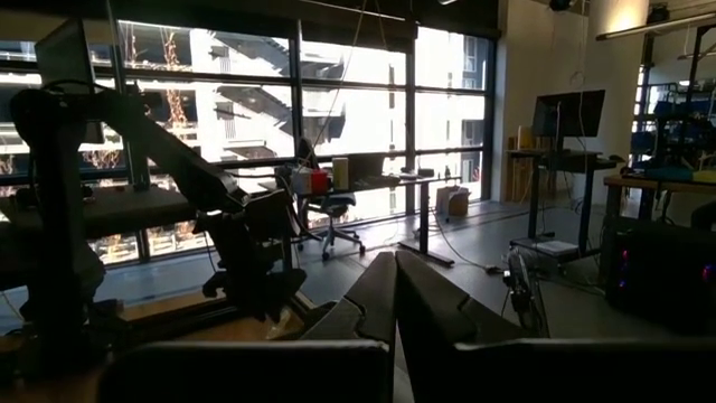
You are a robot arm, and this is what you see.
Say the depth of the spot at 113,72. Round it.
118 inches
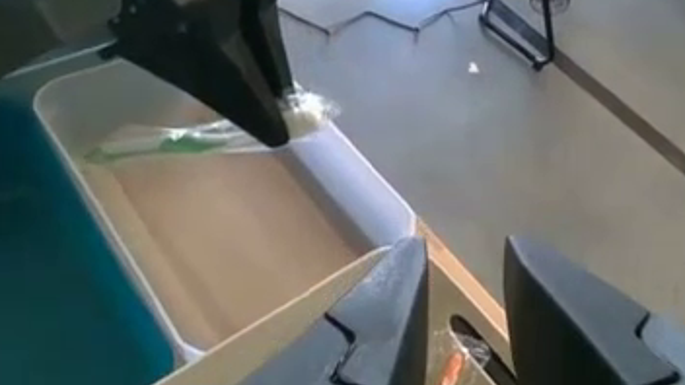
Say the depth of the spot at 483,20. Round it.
77 inches
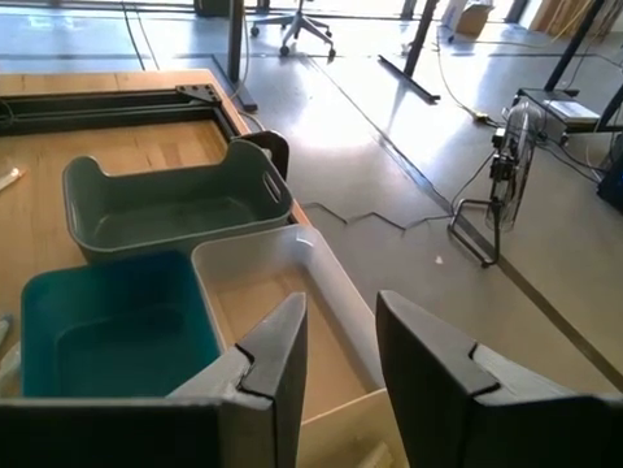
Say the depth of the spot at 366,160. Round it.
92 inches
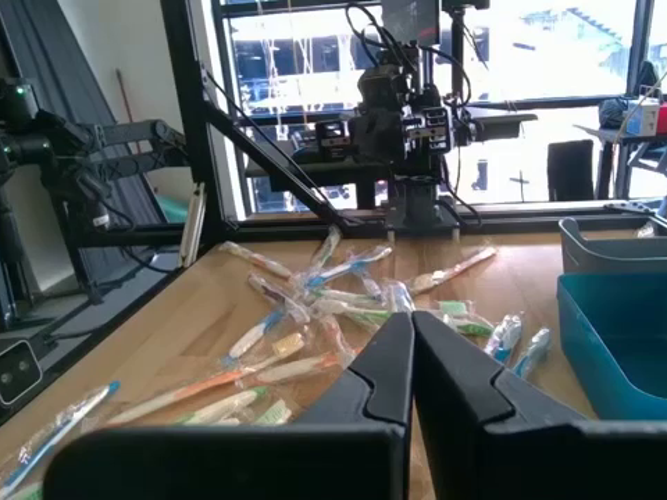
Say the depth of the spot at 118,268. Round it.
115 inches
